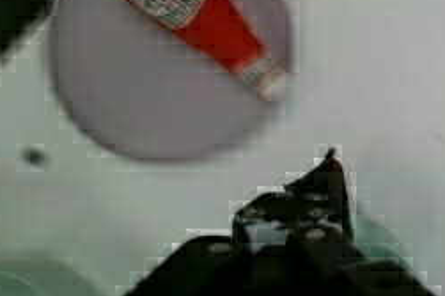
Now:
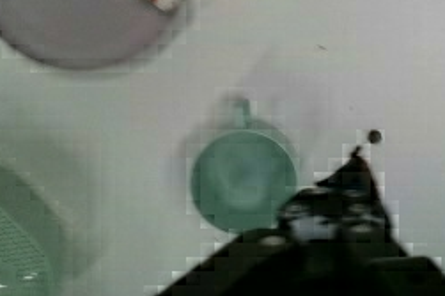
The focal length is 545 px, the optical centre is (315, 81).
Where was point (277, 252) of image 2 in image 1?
on the gripper
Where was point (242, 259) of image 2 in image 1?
on the gripper
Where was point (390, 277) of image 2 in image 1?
on the gripper
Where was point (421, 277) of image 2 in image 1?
on the gripper
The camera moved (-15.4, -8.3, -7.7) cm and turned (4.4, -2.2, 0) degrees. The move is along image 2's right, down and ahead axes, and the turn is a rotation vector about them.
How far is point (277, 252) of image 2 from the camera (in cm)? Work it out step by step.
In image 1: it moves with the camera, so can't triangulate
Estimated depth ≈ 10.0 cm
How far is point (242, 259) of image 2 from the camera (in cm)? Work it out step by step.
In image 1: it moves with the camera, so can't triangulate
Estimated depth ≈ 9.8 cm
